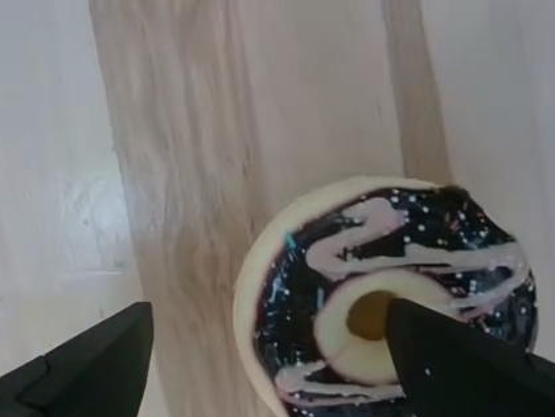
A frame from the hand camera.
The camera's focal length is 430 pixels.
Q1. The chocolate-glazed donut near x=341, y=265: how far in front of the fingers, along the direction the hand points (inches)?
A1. 0.2 in ahead.

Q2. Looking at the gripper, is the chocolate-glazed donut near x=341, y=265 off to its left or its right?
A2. Looks like right.

